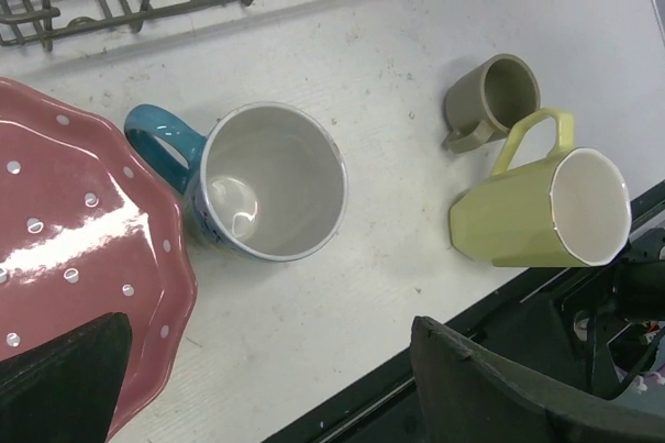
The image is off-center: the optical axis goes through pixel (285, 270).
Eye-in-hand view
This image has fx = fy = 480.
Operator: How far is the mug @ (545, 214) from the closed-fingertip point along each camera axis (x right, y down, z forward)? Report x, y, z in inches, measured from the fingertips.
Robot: (7.1, -2.1, 6.6)
